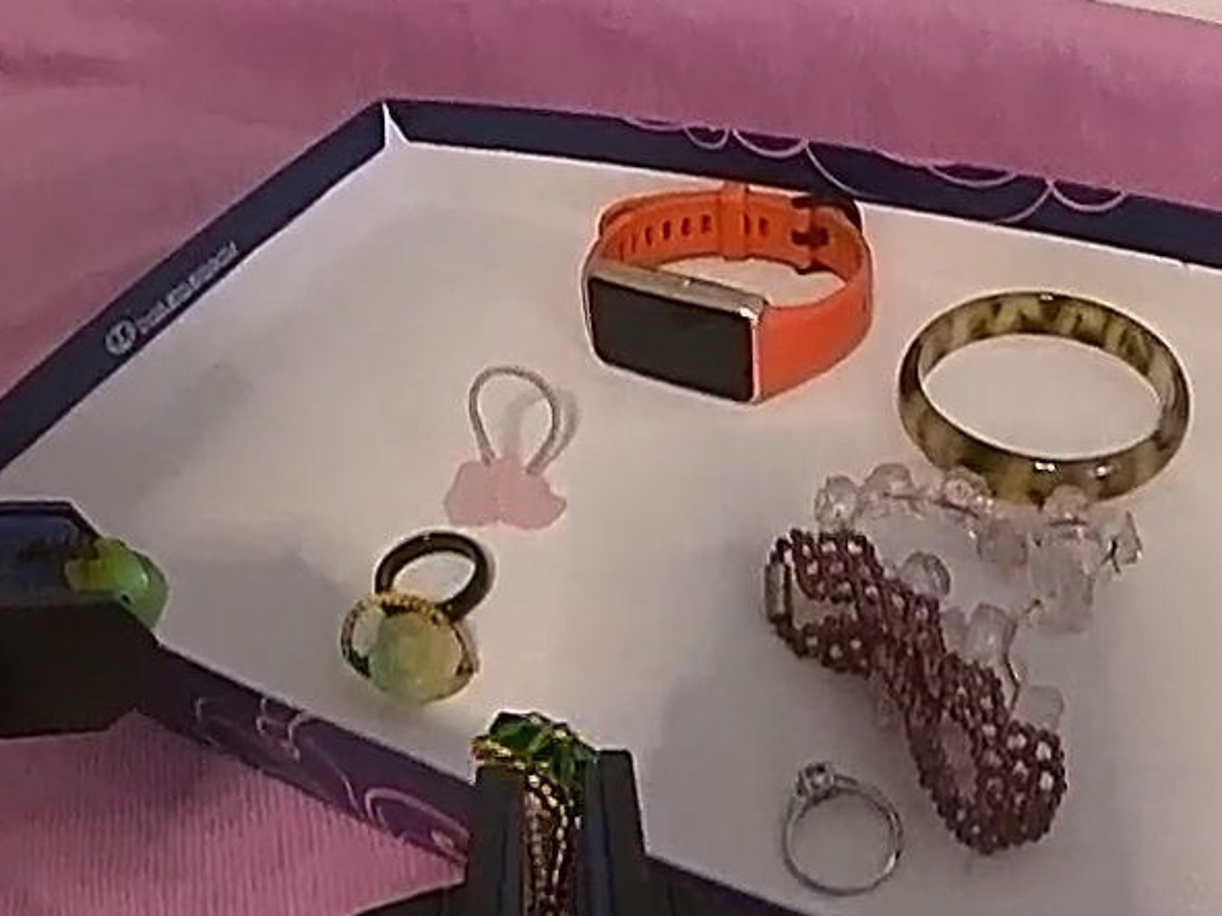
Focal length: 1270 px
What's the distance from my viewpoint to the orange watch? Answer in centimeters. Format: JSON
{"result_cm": 26.7}

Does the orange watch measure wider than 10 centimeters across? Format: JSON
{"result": false}

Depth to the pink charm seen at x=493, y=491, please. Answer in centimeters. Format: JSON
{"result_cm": 25.8}

